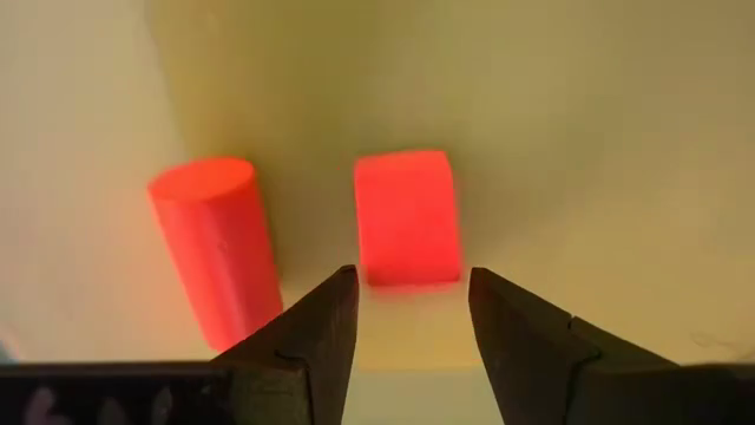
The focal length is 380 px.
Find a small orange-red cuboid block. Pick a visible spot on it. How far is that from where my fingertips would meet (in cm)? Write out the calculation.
Where the fingertips would meet: pixel (416, 283), depth ≈ 11.0 cm
Small orange-red cuboid block: pixel (406, 218), depth ≈ 10.3 cm
Ahead = object depth − fingertip depth = 10.3 − 11.0 = -0.7 cm
Right of the fingertips ≈ -0.3 cm
Down from the fingertips ≈ -1.8 cm
Straight-line distance = √(ahead² + right² + down²) = √((-0.7)² + (-0.3)² + (-1.8)²) = 2.0 cm
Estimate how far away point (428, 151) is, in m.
0.12
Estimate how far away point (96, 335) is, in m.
0.17
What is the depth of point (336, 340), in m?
0.07
